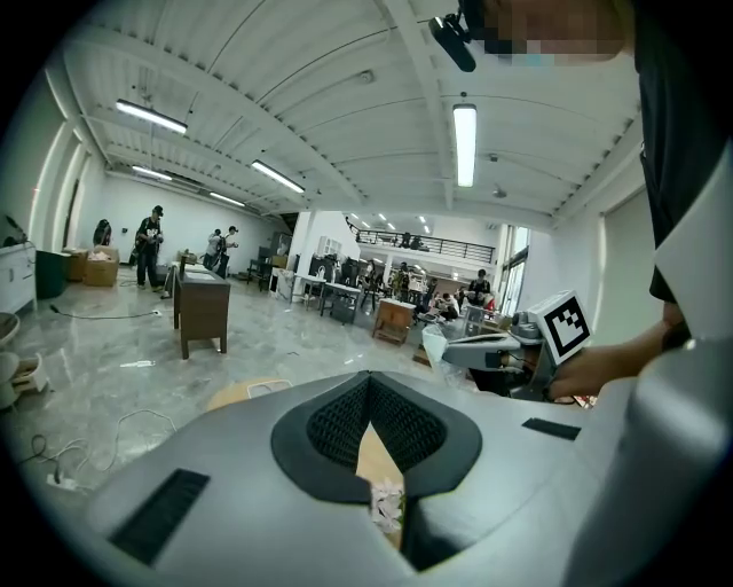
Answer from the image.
Q: Depth estimate for point 522,258, please. In m, please. A rough figure will do. Return JSON.
A: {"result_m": 4.4}
Q: How far into the scene is point 296,377, counting from the camera, in m? A rough figure will do. Return JSON.
A: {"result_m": 1.5}
Q: Say the depth of point 258,331. In m, please. A rough figure will do. Return JSON.
A: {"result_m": 2.2}
Q: If you stretched a string from point 440,182 straight to point 395,165, how long would it be, in m? A rough figure will do. Return JSON.
A: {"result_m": 0.8}
Q: For this image, is the camera closer to point 440,182 or not, when compared with point 335,362? Return JSON.
A: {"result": false}
Q: Which lies at the greater depth: point 351,222 or point 395,165? Return JSON.
A: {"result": "point 351,222"}
Q: I'd like to know the distance between point 335,362 and point 522,258. In m, please. A rough figure will do. Return JSON.
A: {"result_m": 6.2}
